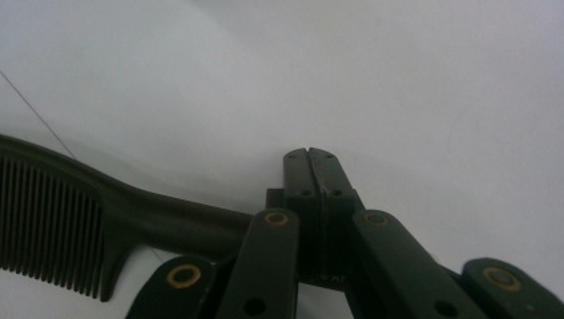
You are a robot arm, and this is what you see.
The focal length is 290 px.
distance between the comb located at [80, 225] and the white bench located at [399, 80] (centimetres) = 12.6
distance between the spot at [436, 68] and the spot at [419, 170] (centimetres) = 4.2
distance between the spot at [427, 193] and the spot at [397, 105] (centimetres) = 3.6
